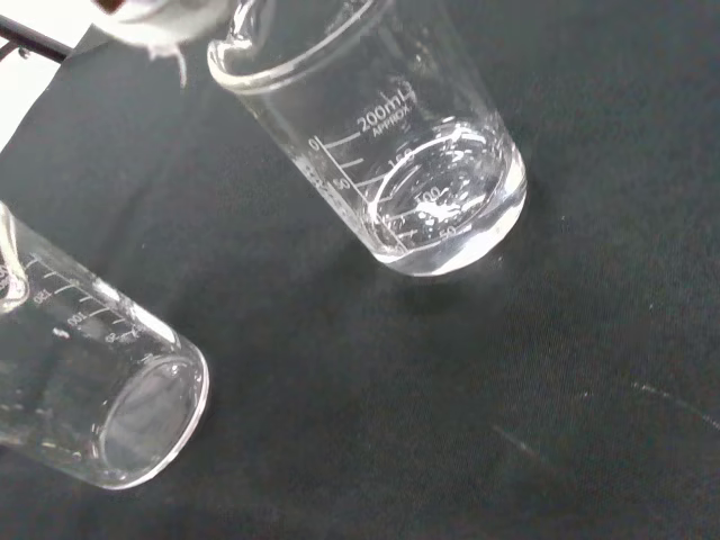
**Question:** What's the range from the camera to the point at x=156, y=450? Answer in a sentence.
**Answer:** The point at x=156, y=450 appears at a camera distance of 25.2 centimetres.

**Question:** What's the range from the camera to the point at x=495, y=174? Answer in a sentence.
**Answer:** The point at x=495, y=174 appears at a camera distance of 22.3 centimetres.

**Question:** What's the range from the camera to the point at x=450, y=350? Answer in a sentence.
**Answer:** The point at x=450, y=350 appears at a camera distance of 21.8 centimetres.

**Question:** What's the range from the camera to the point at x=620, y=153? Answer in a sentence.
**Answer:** The point at x=620, y=153 appears at a camera distance of 22.9 centimetres.

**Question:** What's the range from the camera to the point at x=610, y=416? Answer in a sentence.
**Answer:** The point at x=610, y=416 appears at a camera distance of 18.0 centimetres.

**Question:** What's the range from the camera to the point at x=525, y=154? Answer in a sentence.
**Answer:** The point at x=525, y=154 appears at a camera distance of 25.1 centimetres.

